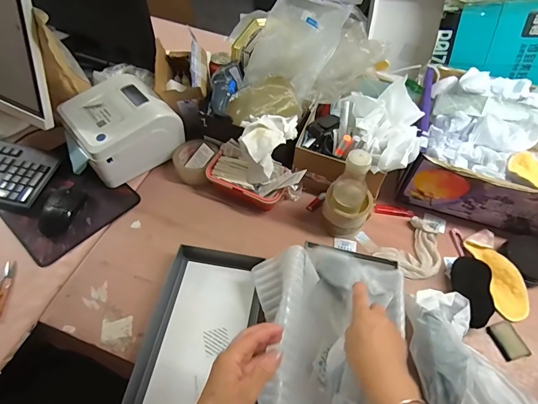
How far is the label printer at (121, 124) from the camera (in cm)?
74.1
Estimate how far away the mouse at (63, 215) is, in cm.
67.6
